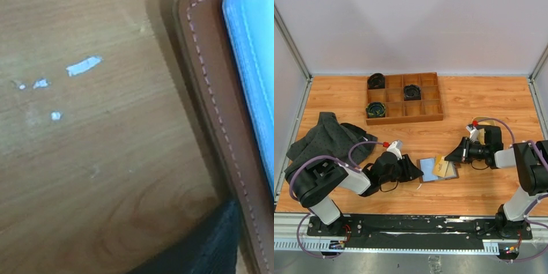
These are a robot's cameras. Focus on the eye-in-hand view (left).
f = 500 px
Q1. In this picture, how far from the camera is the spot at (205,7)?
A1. I'd estimate 0.125m.

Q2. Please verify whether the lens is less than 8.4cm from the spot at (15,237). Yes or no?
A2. no

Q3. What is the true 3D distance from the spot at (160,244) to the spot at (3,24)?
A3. I'd say 0.066m.

